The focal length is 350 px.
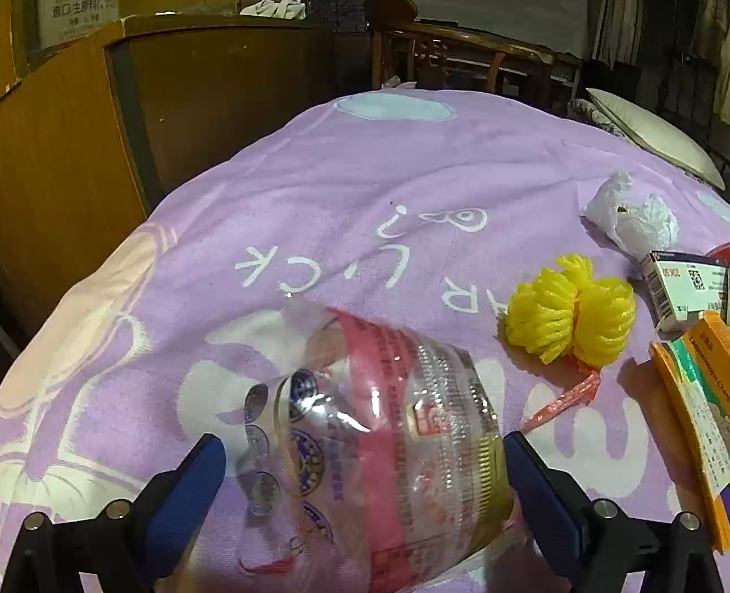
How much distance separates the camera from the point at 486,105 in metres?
0.480

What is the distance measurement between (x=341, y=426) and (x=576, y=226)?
216 millimetres

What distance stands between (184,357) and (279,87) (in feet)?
1.889

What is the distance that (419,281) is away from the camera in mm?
152

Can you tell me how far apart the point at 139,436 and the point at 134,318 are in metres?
0.062

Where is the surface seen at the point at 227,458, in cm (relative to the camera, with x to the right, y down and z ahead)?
(-4.4, 5.0, 9.5)

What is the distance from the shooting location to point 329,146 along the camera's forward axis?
0.283 m

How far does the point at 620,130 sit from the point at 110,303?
4.700ft

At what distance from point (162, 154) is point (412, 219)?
230 mm

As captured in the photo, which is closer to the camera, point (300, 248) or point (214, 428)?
point (214, 428)

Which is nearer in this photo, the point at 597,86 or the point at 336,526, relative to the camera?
the point at 336,526

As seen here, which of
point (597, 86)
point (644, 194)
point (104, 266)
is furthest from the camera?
point (597, 86)

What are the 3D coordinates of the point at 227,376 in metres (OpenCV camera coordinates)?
(-0.050, 0.028, 0.115)

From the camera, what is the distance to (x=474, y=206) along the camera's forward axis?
0.668 ft

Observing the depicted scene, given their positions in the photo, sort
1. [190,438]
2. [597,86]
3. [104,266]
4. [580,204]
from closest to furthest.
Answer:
[190,438] < [104,266] < [580,204] < [597,86]

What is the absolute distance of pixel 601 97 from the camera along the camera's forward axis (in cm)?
98.0

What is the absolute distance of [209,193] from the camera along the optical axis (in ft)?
0.728

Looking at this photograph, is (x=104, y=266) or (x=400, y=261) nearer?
(x=400, y=261)

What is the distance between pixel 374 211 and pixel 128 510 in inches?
6.93

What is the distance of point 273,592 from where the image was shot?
67 millimetres

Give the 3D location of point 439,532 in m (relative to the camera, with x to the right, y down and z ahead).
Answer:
(0.017, 0.052, 0.063)

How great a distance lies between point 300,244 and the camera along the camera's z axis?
0.563ft

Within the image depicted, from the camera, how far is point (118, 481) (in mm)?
84
